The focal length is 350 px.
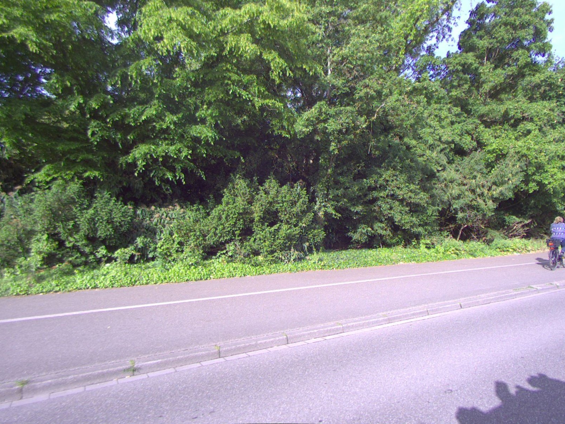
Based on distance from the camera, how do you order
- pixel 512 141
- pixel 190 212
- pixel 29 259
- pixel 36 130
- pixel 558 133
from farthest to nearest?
pixel 558 133
pixel 512 141
pixel 190 212
pixel 36 130
pixel 29 259

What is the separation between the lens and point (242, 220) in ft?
32.4

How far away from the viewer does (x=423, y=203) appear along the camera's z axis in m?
14.6

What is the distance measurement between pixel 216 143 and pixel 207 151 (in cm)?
84

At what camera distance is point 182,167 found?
11447 mm

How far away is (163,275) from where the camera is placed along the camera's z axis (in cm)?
844

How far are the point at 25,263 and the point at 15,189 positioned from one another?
13.5 ft

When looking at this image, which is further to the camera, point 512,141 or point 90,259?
point 512,141

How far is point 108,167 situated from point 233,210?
398 centimetres

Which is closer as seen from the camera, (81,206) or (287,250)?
(81,206)

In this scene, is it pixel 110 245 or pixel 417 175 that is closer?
pixel 110 245

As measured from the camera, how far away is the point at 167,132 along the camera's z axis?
9.60 m

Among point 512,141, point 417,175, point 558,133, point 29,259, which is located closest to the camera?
point 29,259

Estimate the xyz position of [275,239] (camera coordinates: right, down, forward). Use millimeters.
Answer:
(-219, 800, 10401)

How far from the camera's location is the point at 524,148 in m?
16.0

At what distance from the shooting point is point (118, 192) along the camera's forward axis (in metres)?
9.58

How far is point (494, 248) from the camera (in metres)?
15.7

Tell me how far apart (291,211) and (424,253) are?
5.89 m

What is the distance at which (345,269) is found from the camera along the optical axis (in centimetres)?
1061

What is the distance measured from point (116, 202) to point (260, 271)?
16.3 feet

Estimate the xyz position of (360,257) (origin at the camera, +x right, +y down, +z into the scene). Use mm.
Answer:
(2609, 1478, 11742)

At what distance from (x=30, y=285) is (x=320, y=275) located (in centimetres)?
671

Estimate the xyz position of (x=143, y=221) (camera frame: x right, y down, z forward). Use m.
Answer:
(-3.86, 0.24, 9.59)
